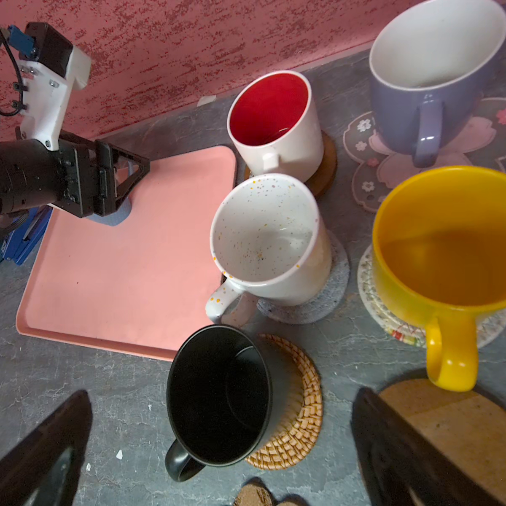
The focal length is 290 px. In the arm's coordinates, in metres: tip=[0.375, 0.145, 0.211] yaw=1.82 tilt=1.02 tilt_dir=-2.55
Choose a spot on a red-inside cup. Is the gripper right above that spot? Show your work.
Red-inside cup: at (268, 109)
Spot straight below the gripper: (320, 401)
Error right in the picture: about 0.001 m
Error up in the picture: about 0.266 m
Picture right, in the arm's axes = (cos(yaw), sin(yaw)) = (cos(1.82), sin(1.82)) = (-0.247, 0.969)
Picture up, in the arm's axes = (-sin(yaw), cos(yaw)) = (-0.969, -0.247)
Move = error right * picture right + error up * picture up = 0.001 * (-0.247, 0.969) + 0.266 * (-0.969, -0.247) = (-0.258, -0.065) m
Target = tip + move = (0.375, 0.145) + (-0.258, -0.065) = (0.117, 0.080) m
Distance to move = sqrt((-0.258)^2 + (-0.065)^2) = 0.266 m
Lined up (within 0.02 m)? 0.266 >= 0.02, so no
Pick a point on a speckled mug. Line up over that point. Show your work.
Speckled mug: at (271, 248)
Spot straight below the gripper: (320, 401)
Error right in the picture: about -0.026 m
Error up in the picture: about 0.139 m
Picture right, in the arm's axes = (cos(yaw), sin(yaw)) = (cos(1.82), sin(1.82)) = (-0.247, 0.969)
Picture up, in the arm's axes = (-sin(yaw), cos(yaw)) = (-0.969, -0.247)
Move = error right * picture right + error up * picture up = -0.026 * (-0.247, 0.969) + 0.139 * (-0.969, -0.247) = (-0.128, -0.060) m
Target = tip + move = (0.375, 0.145) + (-0.128, -0.060) = (0.247, 0.085) m
Distance to move = sqrt((-0.128)^2 + (-0.060)^2) = 0.141 m
Lined up before moving (within 0.02 m)? 0.141 >= 0.02, so no
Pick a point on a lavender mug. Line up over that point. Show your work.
Lavender mug: at (434, 51)
Spot straight below the gripper: (320, 401)
Error right in the picture: about 0.151 m
Error up in the picture: about 0.260 m
Picture right, in the arm's axes = (cos(yaw), sin(yaw)) = (cos(1.82), sin(1.82)) = (-0.247, 0.969)
Picture up, in the arm's axes = (-sin(yaw), cos(yaw)) = (-0.969, -0.247)
Move = error right * picture right + error up * picture up = 0.151 * (-0.247, 0.969) + 0.260 * (-0.969, -0.247) = (-0.289, 0.082) m
Target = tip + move = (0.375, 0.145) + (-0.289, 0.082) = (0.086, 0.227) m
Distance to move = sqrt((-0.289)^2 + 0.082^2) = 0.300 m
Lined up before moving (within 0.02 m)? 0.300 >= 0.02, so no
